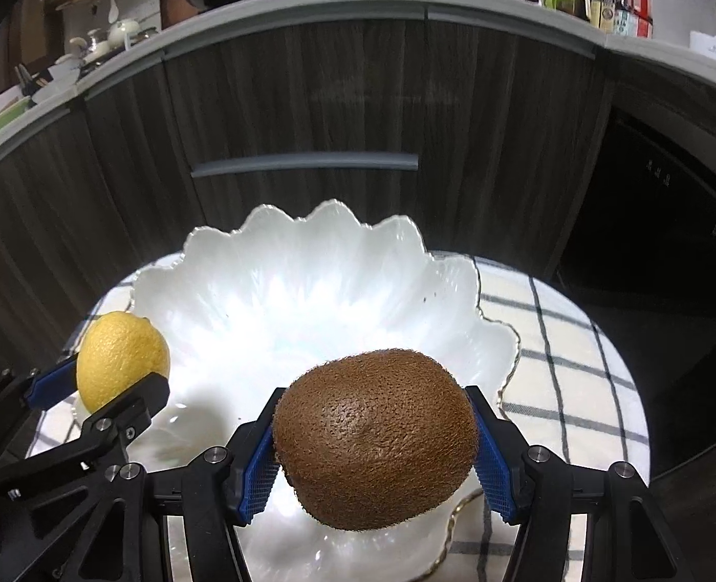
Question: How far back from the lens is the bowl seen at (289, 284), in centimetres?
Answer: I'd estimate 27.1 cm.

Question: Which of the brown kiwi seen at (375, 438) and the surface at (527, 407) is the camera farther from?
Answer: Farther: the surface at (527, 407)

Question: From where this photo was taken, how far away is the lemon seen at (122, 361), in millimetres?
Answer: It's 114 mm away.

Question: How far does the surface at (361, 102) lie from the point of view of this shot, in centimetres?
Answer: Approximately 57.2 cm.

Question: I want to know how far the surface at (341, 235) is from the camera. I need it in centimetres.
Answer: It's about 26.1 cm away.

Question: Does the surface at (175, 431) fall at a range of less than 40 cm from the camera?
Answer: yes

